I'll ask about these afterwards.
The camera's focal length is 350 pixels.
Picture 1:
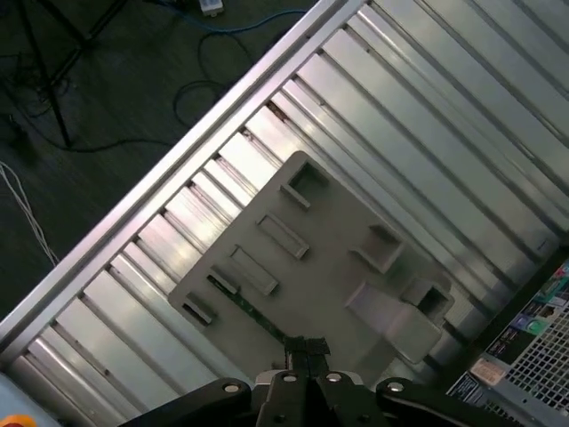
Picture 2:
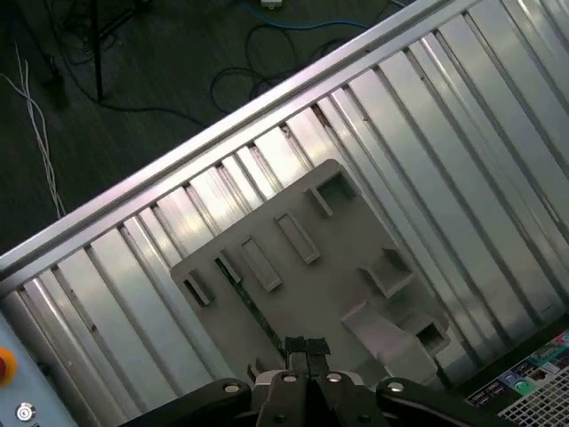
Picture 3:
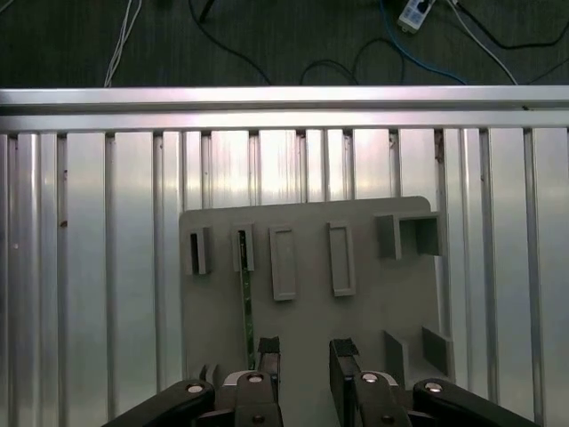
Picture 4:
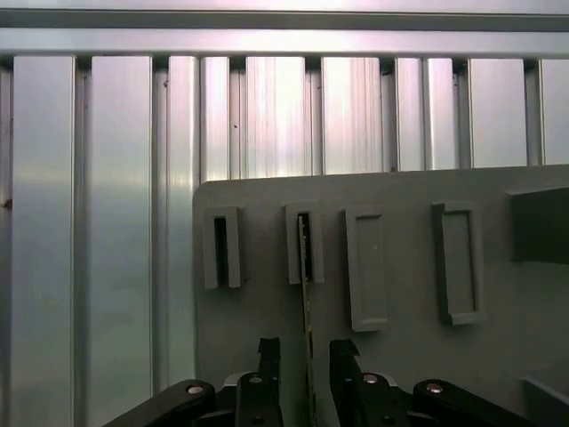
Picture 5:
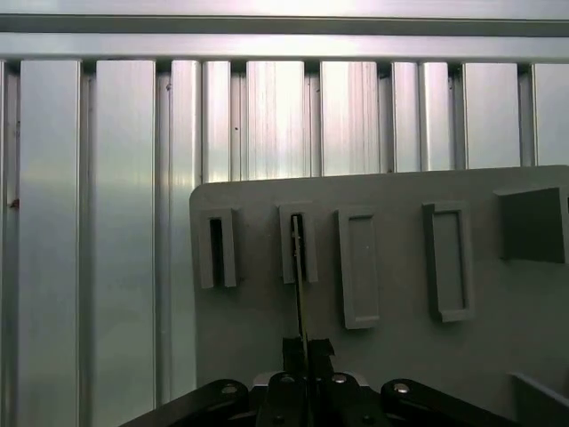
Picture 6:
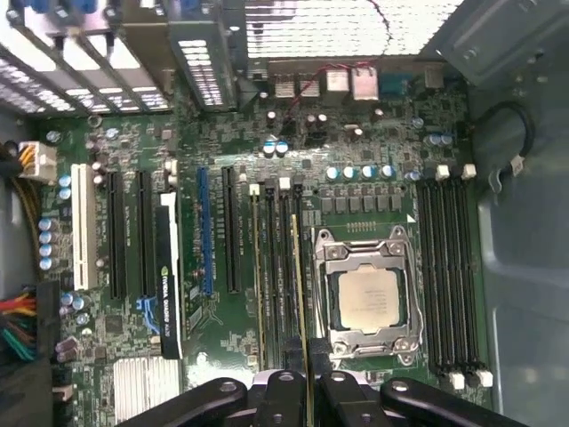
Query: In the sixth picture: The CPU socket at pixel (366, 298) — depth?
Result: 25.2 cm
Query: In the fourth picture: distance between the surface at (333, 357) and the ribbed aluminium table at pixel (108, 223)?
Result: 12.8 cm
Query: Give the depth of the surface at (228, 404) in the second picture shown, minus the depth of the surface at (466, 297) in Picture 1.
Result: -26.8 cm
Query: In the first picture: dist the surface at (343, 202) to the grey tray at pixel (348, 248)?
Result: 4.8 cm
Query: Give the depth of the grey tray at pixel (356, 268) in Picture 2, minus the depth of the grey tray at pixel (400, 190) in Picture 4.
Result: 18.5 cm
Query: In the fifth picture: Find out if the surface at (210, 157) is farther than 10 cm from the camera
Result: yep
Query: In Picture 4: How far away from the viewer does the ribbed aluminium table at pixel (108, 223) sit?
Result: 18.0 cm
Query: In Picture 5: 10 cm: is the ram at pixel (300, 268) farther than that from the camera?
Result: yep
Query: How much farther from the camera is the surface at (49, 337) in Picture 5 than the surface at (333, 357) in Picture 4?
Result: 4.2 cm
